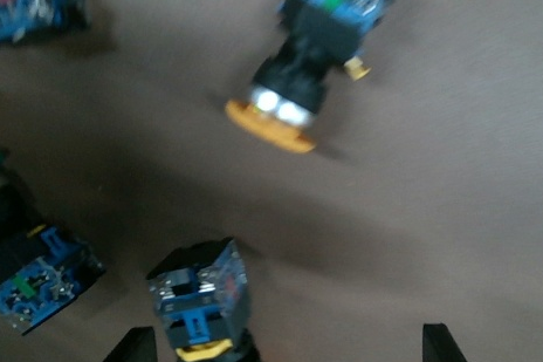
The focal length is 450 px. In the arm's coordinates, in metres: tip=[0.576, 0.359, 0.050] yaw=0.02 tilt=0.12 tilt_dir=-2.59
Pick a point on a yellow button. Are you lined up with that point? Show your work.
Yellow button: pixel (219, 343)
Spot straight below the gripper: (307, 276)
Gap right in the picture ≈ -0.032 m
Gap up in the picture ≈ -0.015 m
Picture right, in the arm's axes = (cos(yaw), sin(yaw)) = (cos(0.02), sin(0.02)) = (1.000, 0.020)
Picture up, in the arm's axes = (-sin(yaw), cos(yaw)) = (-0.020, 1.000)
Move = gap right × picture right + gap up × picture up = -0.032 × (1.000, 0.020) + (-0.015) × (-0.020, 1.000) = (-0.032, -0.016) m
Goal = tip + move = (0.576, 0.359) + (-0.032, -0.016) = (0.544, 0.343) m
Length of the move = √((-0.032)² + (-0.016)²) = 0.036 m
Lined up (within 0.02 m)? 0.036 ≥ 0.02, so no
